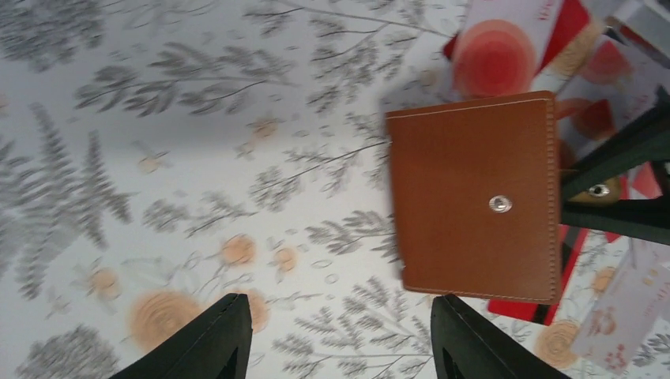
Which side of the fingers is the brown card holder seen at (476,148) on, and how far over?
Right 0.07 meters
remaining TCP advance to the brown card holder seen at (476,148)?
0.09 meters
